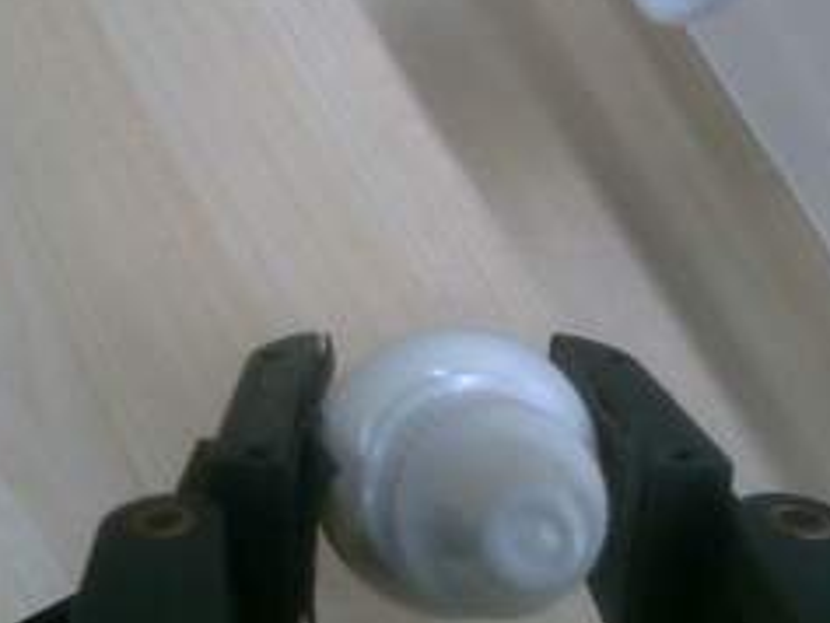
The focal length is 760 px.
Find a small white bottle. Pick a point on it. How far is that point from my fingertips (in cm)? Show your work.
Where the fingertips would meet: pixel (422, 401), depth ~ 11.2 cm
Small white bottle: pixel (464, 512), depth ~ 7.1 cm
Forward = object depth - fingertip depth = 7.1 - 11.2 = -4.1 cm
Right of the fingertips ~ 0.1 cm
Down from the fingertips ~ 0.7 cm
Straight-line distance = sqrt(forward**2 + right**2 + down**2) = sqrt((-4.1)**2 + 0.1**2 + 0.7**2) = 4.2 cm
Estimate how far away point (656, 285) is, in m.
0.15
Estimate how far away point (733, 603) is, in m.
0.07
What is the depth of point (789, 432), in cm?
15.3
